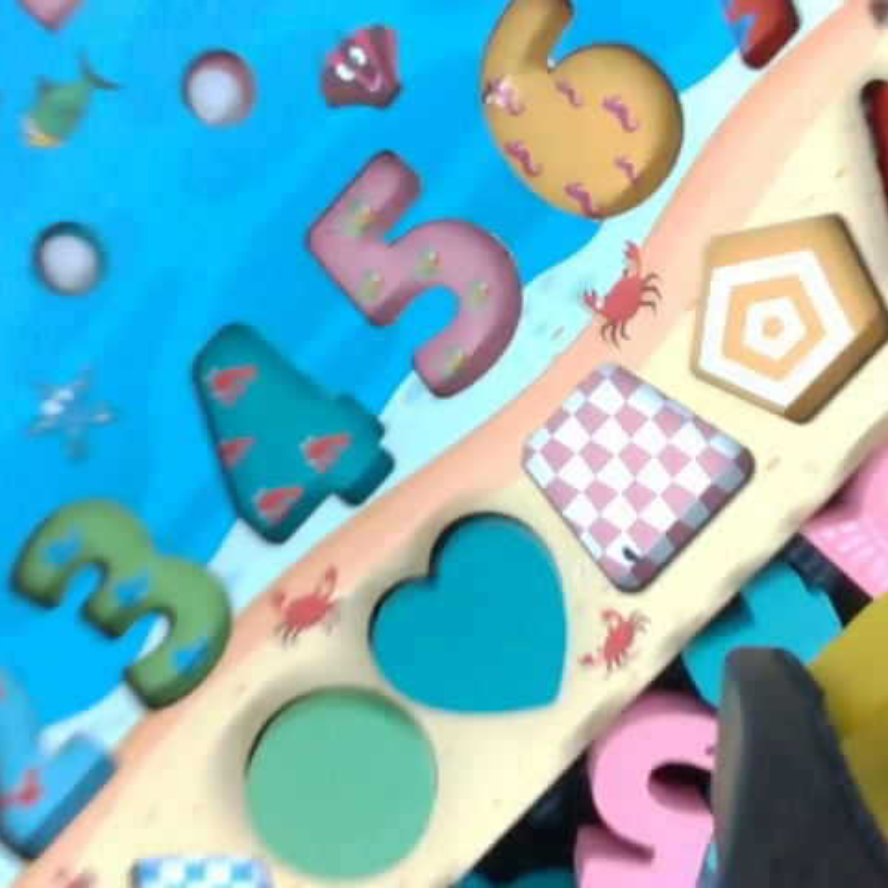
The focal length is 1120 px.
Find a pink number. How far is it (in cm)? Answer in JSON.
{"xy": [452, 254], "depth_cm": 18.9}
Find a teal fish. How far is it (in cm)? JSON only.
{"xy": [54, 119], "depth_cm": 18.2}
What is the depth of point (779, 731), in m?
0.09
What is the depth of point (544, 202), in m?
0.19
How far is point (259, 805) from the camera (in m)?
0.20
